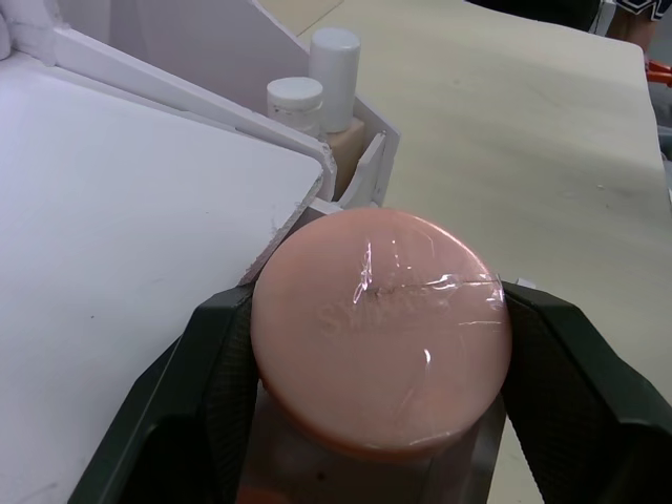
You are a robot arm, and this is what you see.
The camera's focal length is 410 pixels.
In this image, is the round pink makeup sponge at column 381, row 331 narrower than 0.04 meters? No
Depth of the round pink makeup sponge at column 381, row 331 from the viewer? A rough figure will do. 0.08 meters
